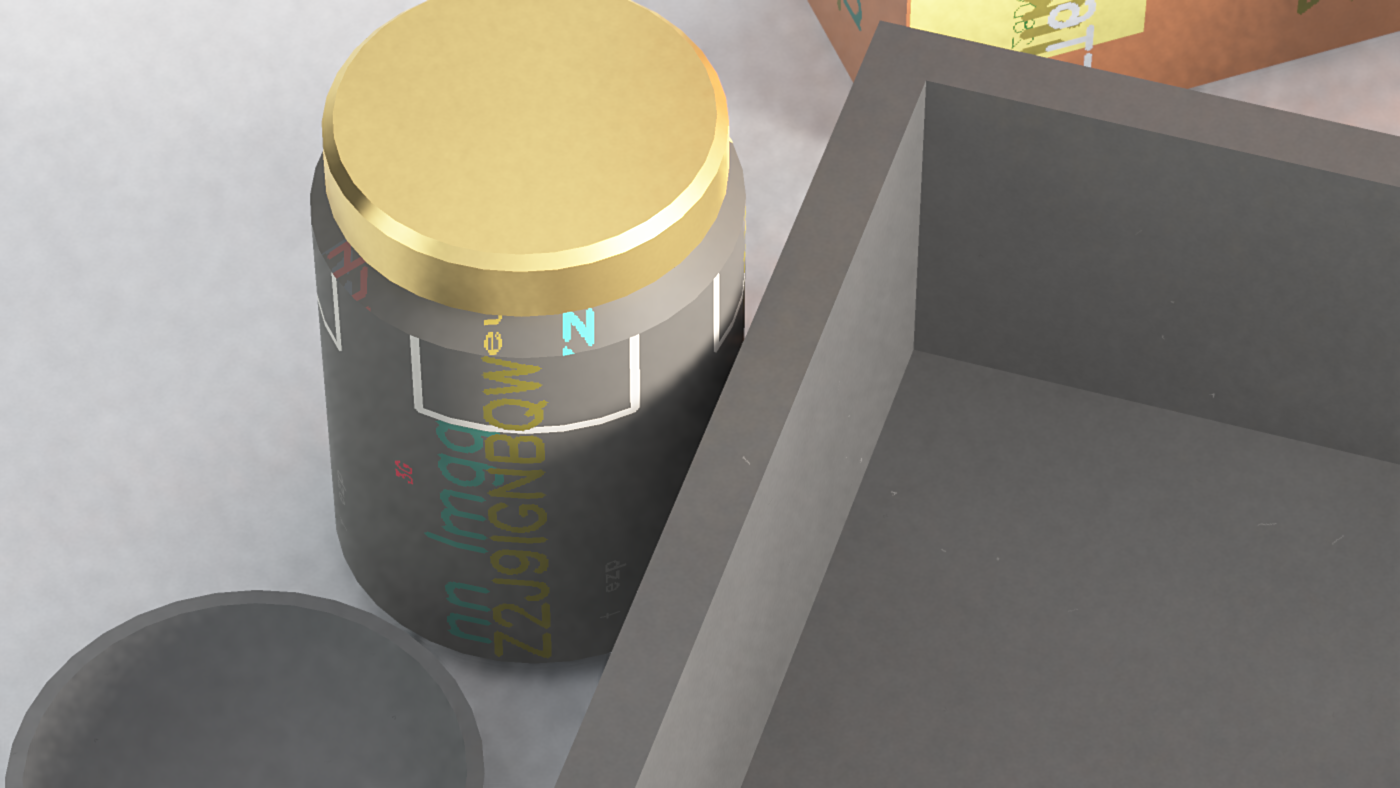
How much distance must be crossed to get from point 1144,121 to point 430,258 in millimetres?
141

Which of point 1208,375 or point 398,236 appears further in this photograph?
point 1208,375

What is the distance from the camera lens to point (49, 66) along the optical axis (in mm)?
1027

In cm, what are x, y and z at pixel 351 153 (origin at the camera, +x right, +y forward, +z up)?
(-5.8, 86.0, 4.0)

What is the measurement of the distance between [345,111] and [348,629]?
0.309ft

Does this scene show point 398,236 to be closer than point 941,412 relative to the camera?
Yes

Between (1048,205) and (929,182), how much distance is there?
0.022m

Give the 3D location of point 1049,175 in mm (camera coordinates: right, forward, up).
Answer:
(63, 926, 39)

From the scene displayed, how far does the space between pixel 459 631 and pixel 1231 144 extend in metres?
0.162

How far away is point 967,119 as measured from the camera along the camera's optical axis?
0.922 metres

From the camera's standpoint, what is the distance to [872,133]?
0.910 m

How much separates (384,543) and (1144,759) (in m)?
0.140

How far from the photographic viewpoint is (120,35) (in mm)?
1033

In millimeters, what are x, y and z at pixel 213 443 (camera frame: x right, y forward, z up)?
(-91, 961, -9)

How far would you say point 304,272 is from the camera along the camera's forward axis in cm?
98.9

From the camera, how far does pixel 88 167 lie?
1008 mm

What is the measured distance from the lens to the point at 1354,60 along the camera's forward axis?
3.373ft

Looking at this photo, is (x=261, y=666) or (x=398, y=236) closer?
(x=398, y=236)

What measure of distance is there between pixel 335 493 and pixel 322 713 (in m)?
0.044

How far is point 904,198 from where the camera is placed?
3.035ft

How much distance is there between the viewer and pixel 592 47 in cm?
87.7
